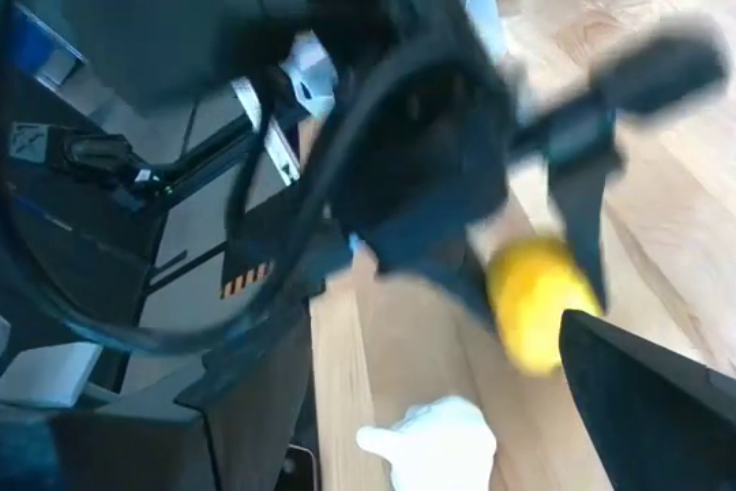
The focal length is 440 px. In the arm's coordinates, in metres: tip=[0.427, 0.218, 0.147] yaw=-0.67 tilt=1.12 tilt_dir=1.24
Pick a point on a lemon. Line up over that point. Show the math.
Lemon: pixel (539, 285)
Spot straight below the gripper: (600, 448)
Offset right in the picture ≈ 0.006 m (as if seen from straight overhead; perspective puts the point's pixel left of the landing spot)
Offset up in the picture ≈ 0.051 m
Picture right, in the arm's axes = (cos(yaw), sin(yaw)) = (cos(-0.67), sin(-0.67)) = (0.784, -0.621)
Picture up, in the arm's axes = (-sin(yaw), cos(yaw)) = (0.621, 0.784)
Move = offset right · picture right + offset up · picture up = 0.006 · (0.784, -0.621) + 0.051 · (0.621, 0.784) = (0.036, 0.036) m
New position = tip + move = (0.427, 0.218) + (0.036, 0.036) = (0.463, 0.254) m
Length of the move = √(0.036² + 0.036²) = 0.051 m
Lined up to begin with (within 0.02 m)? 0.051 ≥ 0.02, so no
